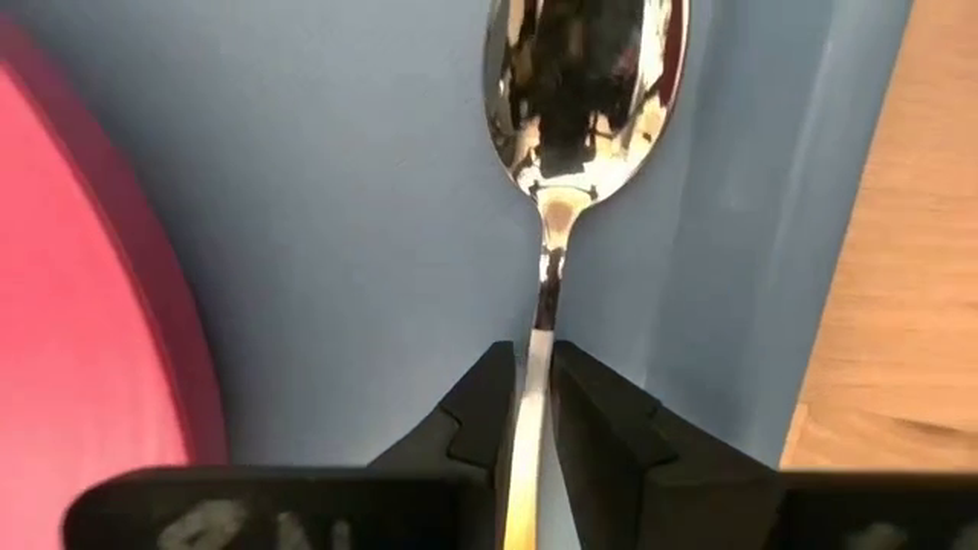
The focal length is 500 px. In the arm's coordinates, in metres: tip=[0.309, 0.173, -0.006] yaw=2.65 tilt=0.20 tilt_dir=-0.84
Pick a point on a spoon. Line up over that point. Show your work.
Spoon: at (586, 77)
Where the gripper would land: (536, 361)
Offset right in the image ≈ 0.008 m
Offset up in the image ≈ 0.057 m
Image right, in the arm's axes = (cos(yaw), sin(yaw)) = (cos(2.65), sin(2.65)) = (-0.882, 0.472)
Image up, in the arm's axes = (-sin(yaw), cos(yaw)) = (-0.472, -0.882)
Move = offset right * image right + offset up * image up = 0.008 * (-0.882, 0.472) + 0.057 * (-0.472, -0.882) = (-0.034, -0.046) m
New position = tip + move = (0.309, 0.173) + (-0.034, -0.046) = (0.275, 0.127) m
Distance to move = sqrt((-0.034)^2 + (-0.046)^2) = 0.057 m
Lined up already (within 0.02 m)? 0.057 >= 0.02, so no
